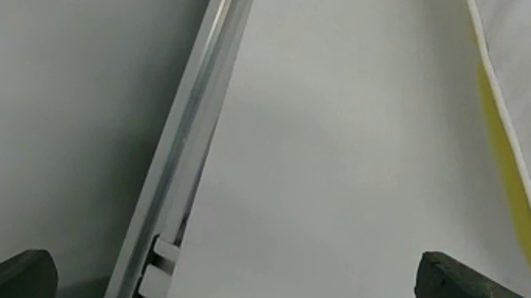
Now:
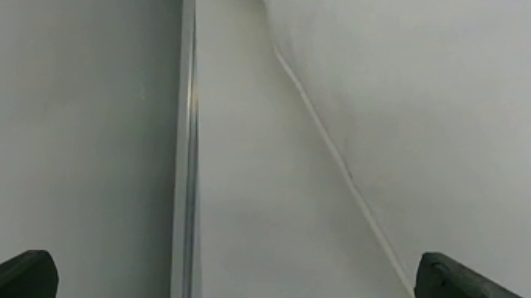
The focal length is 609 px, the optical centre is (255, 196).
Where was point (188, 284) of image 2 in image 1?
[179, 150]
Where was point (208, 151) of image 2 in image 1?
[265, 3]
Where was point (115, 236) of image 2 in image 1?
[110, 75]
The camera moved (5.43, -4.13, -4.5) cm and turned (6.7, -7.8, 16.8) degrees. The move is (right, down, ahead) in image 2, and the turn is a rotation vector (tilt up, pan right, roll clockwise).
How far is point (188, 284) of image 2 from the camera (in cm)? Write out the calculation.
Same point in image 1: (179, 150)
Lens distortion: small
Corrected for the turn = (179, 150) rotated by (-6.7, 7.8, -16.8) degrees = (262, 232)
Disparity in x = 262 − 188 = 74 px
Pixels from centre = 262 − 255 = 7 px
Depth = (focal length × move right − pixels from centre × move ahead) / disparity = (609 × 5.43 − 7 × (-4.5)) / 74 = (3306.87 − (-31.5)) / 74 = 3338.37 / 74 = 45.1 cm
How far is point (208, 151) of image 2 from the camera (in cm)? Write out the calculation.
Same point in image 1: (265, 3)
Lens distortion: small
Corrected for the turn = (265, 3) rotated by (-6.7, 7.8, -16.8) degrees = (301, 70)
Disparity in x = 301 − 208 = 93 px
Pixels from centre = 301 − 255 = 46 px
Depth = (focal length × move right − pixels from centre × move ahead) / disparity = (609 × 5.43 − 46 × (-4.5)) / 93 = (3306.87 − (-207)) / 93 = 3513.87 / 93 = 37.8 cm
